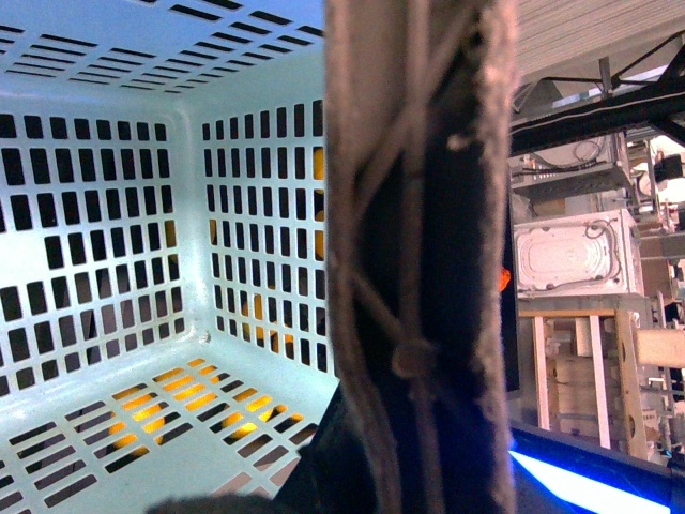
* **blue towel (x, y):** Not in view.
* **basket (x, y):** (x=108, y=246)
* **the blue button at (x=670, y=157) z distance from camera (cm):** No blue button in this image.
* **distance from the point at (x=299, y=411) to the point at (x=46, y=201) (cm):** 21.2
